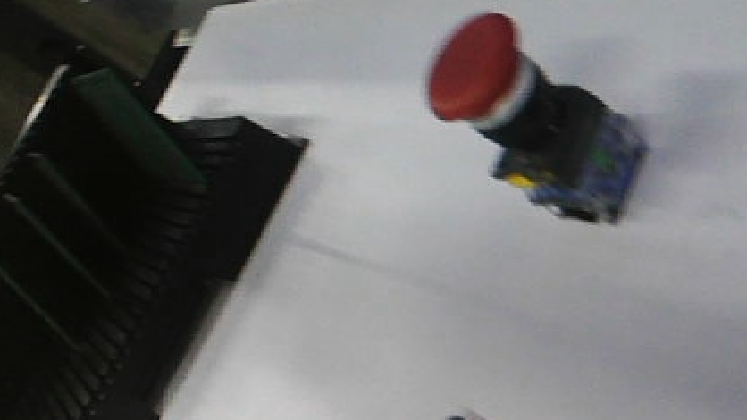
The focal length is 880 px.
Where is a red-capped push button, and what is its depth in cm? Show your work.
Pixel: (474, 70)
Opposite edges: (436, 112), (514, 26)
Apparent span = √((514 - 436)² + (112 - 26)²) = 116 px
True span ≈ 3.6 cm
Depth = focal length × true span / apparent span = 880 × 3.6 / 116 = 27.3 cm
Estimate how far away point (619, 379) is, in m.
0.285
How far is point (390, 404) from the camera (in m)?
0.357
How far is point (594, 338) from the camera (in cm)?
29.9
